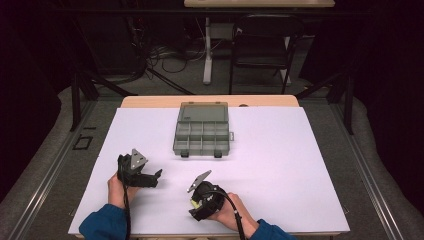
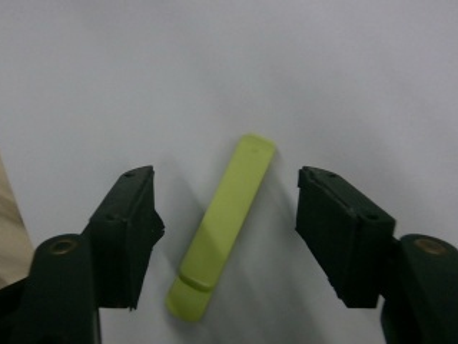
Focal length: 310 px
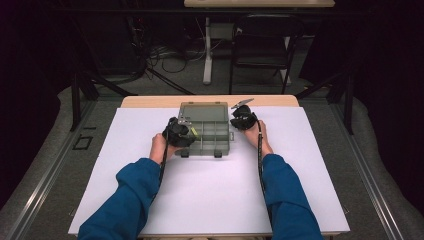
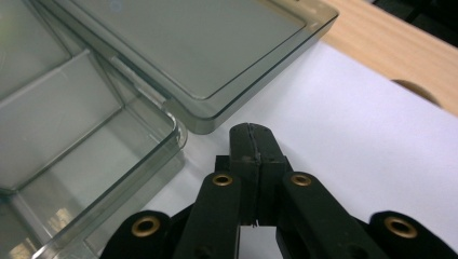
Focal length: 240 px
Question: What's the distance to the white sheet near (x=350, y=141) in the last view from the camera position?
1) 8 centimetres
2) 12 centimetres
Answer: 2)

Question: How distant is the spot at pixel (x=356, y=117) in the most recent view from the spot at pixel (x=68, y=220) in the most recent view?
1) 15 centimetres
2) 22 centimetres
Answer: 1)

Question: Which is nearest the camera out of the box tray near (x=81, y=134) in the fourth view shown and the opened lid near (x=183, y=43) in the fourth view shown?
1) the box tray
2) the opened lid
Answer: 1)

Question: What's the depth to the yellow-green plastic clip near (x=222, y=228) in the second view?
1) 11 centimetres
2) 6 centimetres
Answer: 1)

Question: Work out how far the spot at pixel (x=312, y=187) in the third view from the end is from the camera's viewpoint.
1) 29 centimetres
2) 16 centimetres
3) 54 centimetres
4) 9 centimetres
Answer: 4)

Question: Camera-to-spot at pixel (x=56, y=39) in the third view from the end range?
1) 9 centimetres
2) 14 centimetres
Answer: 2)

